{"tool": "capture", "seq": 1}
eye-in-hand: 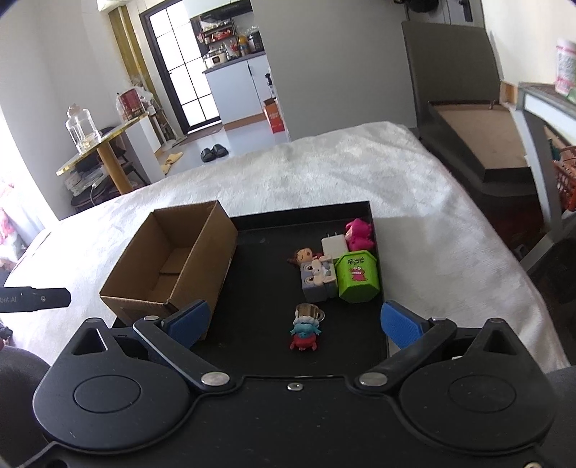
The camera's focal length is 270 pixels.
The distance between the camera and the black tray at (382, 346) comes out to 27.2 centimetres.
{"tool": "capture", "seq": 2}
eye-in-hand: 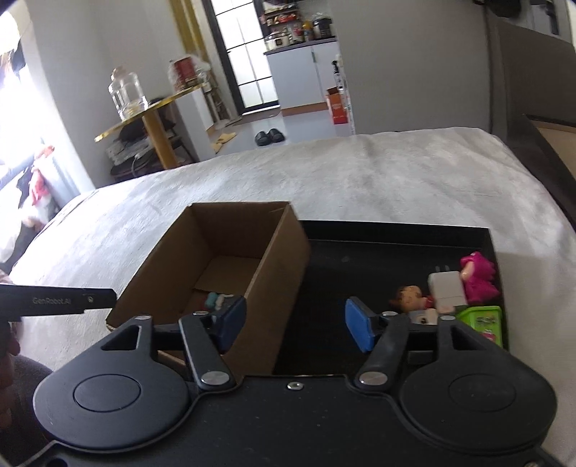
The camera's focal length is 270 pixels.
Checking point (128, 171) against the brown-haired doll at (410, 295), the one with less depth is the brown-haired doll at (410, 295).
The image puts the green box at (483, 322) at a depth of 18.5 centimetres.
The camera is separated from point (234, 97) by 303.7 centimetres.
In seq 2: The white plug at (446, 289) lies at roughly 24.9 centimetres from the camera.
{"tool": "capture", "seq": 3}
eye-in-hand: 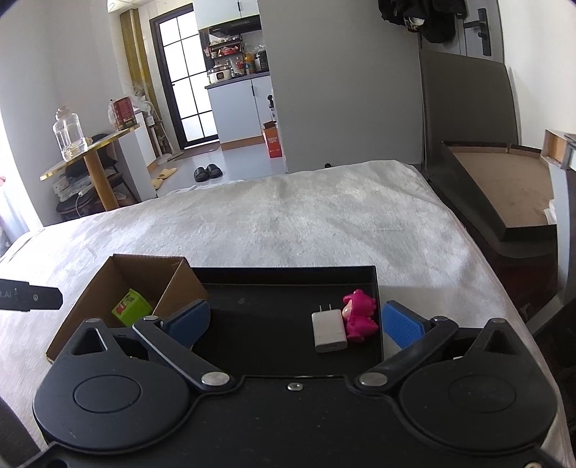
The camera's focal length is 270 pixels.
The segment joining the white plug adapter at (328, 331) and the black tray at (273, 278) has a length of 12.2 centimetres.
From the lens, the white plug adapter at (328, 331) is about 29.4 centimetres away.
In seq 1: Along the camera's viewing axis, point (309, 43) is 130.0 centimetres out.
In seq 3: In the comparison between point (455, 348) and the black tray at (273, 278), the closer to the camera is point (455, 348).
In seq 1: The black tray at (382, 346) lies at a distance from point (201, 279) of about 23.9 centimetres.
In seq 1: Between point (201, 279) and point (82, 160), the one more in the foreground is point (201, 279).
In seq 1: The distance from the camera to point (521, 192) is 41.1 centimetres.
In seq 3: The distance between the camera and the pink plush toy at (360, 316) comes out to 29.3 centimetres.
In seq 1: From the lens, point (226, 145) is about 237.3 centimetres away.
